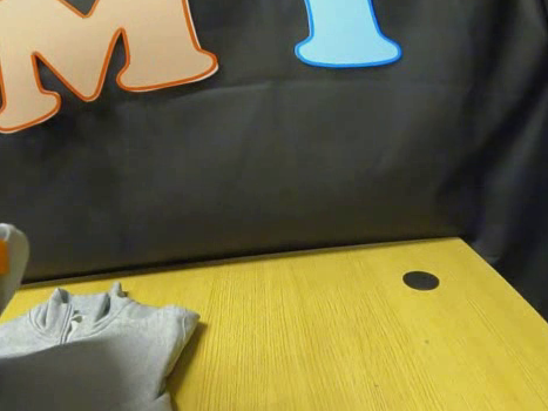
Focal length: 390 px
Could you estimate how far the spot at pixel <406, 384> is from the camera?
In this image, the depth of the spot at pixel <406, 384> is roughly 32.2 cm.
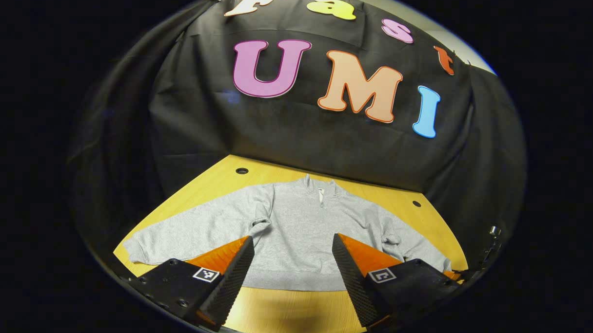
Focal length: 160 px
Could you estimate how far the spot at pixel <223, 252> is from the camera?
In this image, the depth of the spot at pixel <223, 252> is roughly 9.4 cm.
